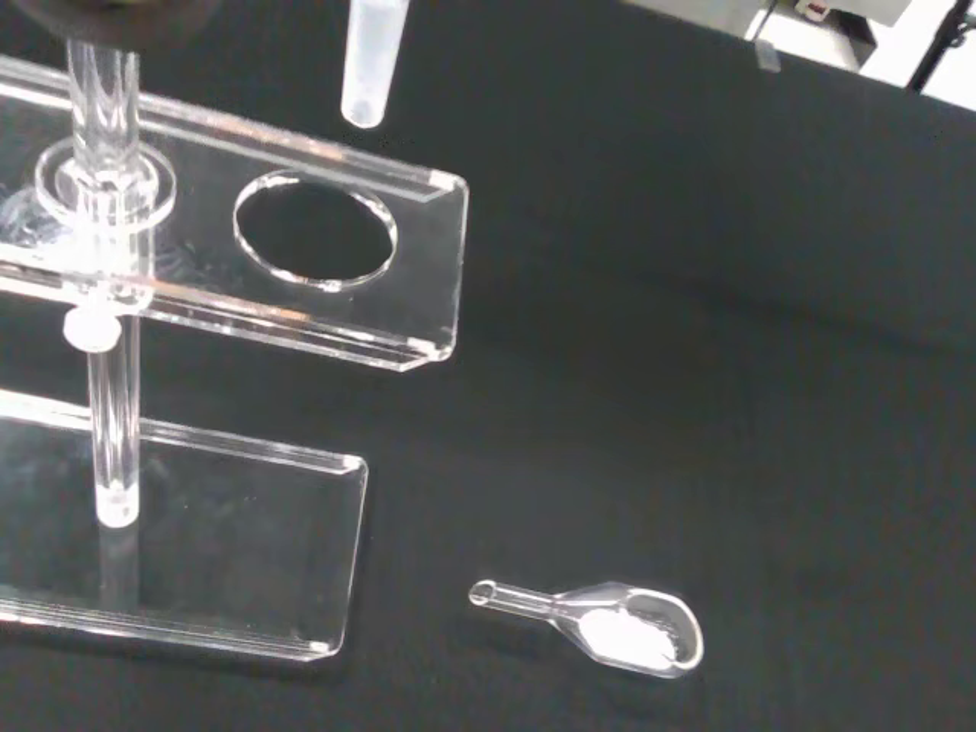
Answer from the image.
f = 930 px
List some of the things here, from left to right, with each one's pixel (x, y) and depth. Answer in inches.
clear acrylic rack: [119, 206]; 9.7 in
glass weighing scoop: [647, 632]; 16.5 in

